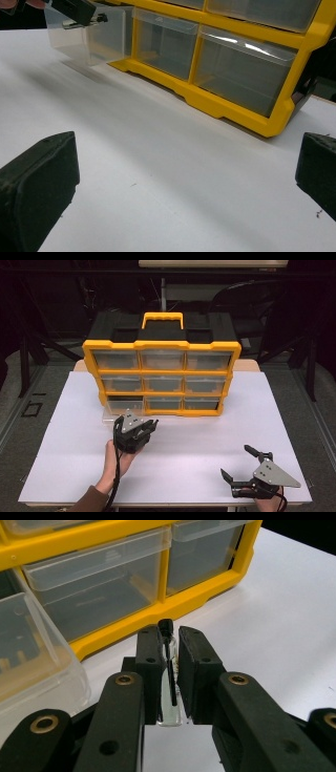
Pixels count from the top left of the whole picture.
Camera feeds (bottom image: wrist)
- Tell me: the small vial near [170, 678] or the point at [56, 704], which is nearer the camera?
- the small vial near [170, 678]
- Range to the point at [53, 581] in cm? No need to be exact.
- 14 centimeters
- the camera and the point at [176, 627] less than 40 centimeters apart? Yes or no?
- yes
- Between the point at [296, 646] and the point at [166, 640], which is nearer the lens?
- the point at [166, 640]
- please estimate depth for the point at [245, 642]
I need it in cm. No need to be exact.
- 26 centimeters
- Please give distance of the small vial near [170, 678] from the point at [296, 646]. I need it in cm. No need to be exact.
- 22 centimeters
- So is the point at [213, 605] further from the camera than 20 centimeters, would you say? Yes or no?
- yes
